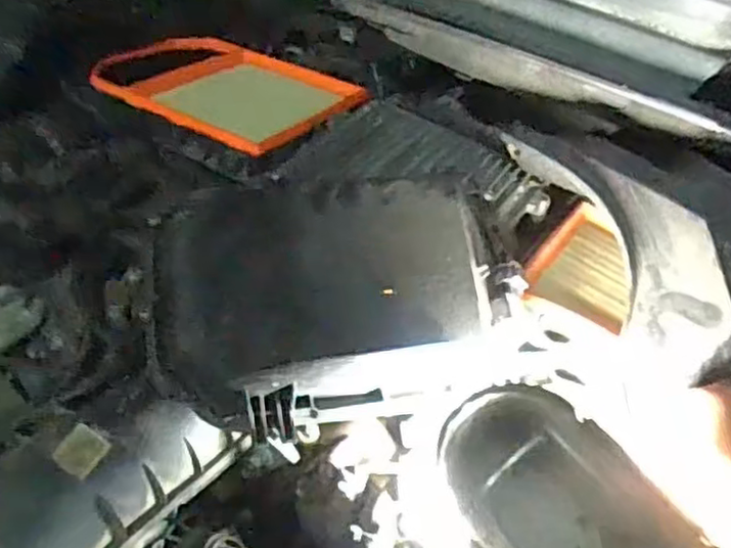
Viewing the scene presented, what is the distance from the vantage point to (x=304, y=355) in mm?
398

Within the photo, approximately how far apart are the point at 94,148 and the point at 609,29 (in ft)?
1.400

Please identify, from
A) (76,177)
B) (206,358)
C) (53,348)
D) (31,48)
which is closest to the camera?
(206,358)

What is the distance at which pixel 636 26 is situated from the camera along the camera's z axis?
20.18 inches

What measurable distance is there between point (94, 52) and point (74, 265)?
31.7cm

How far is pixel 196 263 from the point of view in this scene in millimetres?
442

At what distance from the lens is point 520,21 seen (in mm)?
544

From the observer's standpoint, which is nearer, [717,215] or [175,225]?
[175,225]

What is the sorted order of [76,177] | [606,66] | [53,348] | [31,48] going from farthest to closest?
[31,48] → [76,177] → [606,66] → [53,348]

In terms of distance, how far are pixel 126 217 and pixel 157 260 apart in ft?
0.340

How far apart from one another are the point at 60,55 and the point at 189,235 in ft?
1.119

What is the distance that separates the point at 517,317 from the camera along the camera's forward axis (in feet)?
1.439

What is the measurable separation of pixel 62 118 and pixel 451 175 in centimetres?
36.4

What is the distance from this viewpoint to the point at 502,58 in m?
0.557

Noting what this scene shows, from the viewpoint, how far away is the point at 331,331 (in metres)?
0.414

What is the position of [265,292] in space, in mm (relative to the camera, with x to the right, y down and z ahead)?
(-61, 12, 430)

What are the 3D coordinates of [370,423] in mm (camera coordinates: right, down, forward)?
(3, 95, 451)

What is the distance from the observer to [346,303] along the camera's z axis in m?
0.431

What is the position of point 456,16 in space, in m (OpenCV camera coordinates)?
(0.071, -0.201, 0.561)

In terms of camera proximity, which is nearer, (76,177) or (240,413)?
(240,413)

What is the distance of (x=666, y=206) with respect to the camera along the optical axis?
467 millimetres

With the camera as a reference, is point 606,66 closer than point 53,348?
No

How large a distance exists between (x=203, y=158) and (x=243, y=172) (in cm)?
4.2
